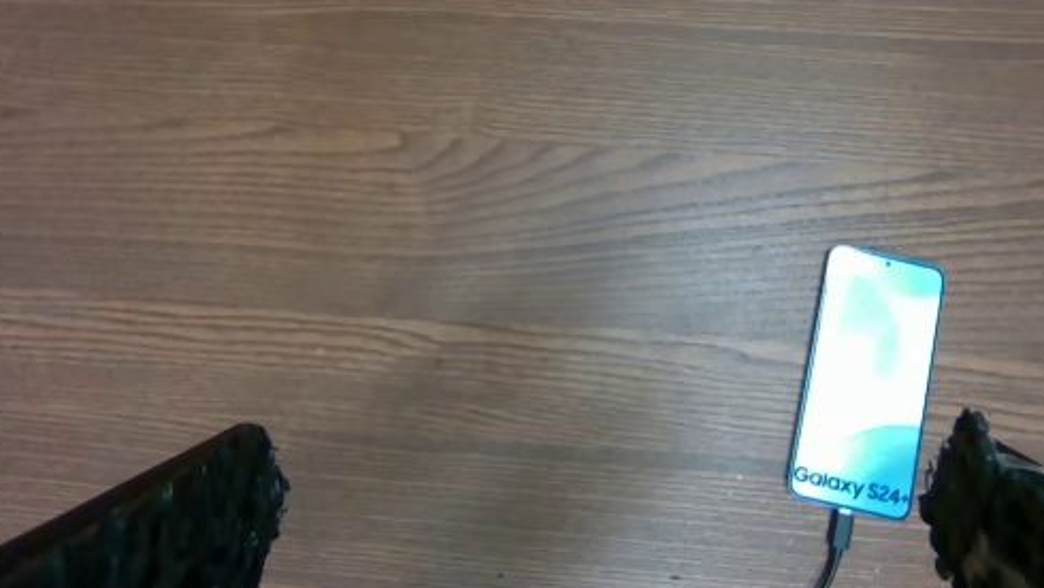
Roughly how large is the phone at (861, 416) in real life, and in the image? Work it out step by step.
True size ≈ 15.8 cm
Endpoints: (846, 508), (889, 256)
Apparent size = √((889 − 846)² + (508 − 256)²) = 256 px
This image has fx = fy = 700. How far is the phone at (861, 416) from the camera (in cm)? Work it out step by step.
Distance = focal length × true size / apparent size = 700 × 15.8 / 256 = 43.2 cm
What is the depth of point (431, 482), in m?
0.424
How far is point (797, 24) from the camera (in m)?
0.483
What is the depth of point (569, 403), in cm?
43.3
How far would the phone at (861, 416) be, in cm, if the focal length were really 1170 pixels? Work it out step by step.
Distance = focal length × true size / apparent size = 1170 × 15.8 / 256 = 72.2 cm
